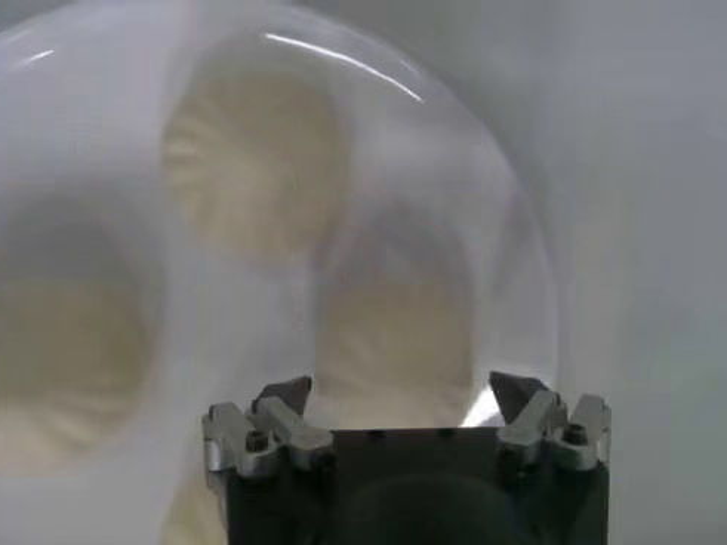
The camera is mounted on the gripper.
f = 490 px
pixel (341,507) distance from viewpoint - 13.0 centimetres.
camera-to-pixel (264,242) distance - 24.3 centimetres.
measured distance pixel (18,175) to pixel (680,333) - 36.2 centimetres.
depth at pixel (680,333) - 29.2 centimetres.
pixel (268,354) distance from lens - 24.9 centimetres.
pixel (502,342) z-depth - 25.9 centimetres.
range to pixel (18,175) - 21.4 centimetres.
